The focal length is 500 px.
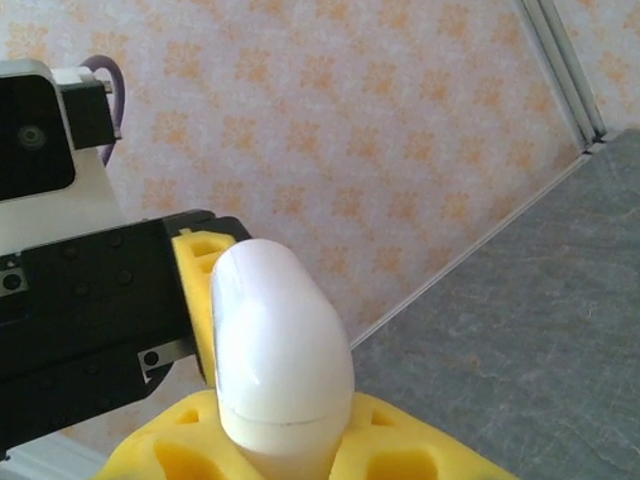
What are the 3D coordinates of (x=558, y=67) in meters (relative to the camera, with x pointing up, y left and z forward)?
(0.273, -0.377, 0.788)

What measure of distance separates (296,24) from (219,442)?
693 mm

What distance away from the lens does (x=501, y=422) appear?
507 millimetres

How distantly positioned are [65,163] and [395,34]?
0.653 m

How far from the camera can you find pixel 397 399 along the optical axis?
0.616 metres

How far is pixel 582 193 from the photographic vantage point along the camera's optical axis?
0.713 m

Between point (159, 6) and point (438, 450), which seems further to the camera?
point (159, 6)

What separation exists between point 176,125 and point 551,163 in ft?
2.048

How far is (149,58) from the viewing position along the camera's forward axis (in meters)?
0.643

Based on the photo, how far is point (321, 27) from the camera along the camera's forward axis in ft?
2.275

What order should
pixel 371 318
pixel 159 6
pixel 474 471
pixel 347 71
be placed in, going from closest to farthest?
pixel 474 471 → pixel 159 6 → pixel 347 71 → pixel 371 318

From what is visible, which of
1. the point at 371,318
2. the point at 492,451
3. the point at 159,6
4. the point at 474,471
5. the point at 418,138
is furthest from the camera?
the point at 371,318

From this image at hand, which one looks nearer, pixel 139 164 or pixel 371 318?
pixel 139 164

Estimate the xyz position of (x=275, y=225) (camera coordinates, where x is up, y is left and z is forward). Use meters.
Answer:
(0.022, 0.068, 0.756)

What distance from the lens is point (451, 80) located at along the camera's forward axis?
76.9 centimetres

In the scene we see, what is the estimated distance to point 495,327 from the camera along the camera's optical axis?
2.003 feet

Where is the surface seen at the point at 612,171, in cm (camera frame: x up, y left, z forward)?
(9.8, -41.6, 71.1)

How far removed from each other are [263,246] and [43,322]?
0.386 feet

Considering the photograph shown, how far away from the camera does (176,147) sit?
0.683 meters

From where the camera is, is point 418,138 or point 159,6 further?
point 418,138

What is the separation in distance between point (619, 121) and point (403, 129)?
34.8 cm

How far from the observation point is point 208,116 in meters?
0.685

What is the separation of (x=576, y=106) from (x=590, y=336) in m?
0.456
